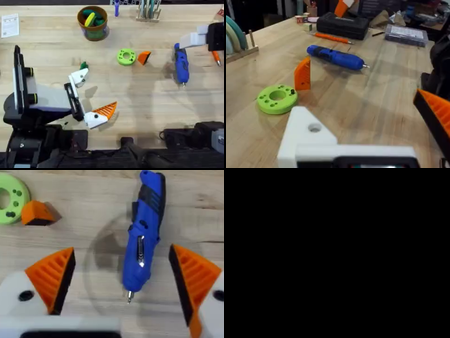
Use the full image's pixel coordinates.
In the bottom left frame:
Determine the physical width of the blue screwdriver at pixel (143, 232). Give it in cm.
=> 5.4 cm, roughly.
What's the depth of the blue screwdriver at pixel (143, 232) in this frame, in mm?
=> The depth is 337 mm.
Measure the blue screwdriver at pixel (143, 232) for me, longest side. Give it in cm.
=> Estimated 20.5 cm.
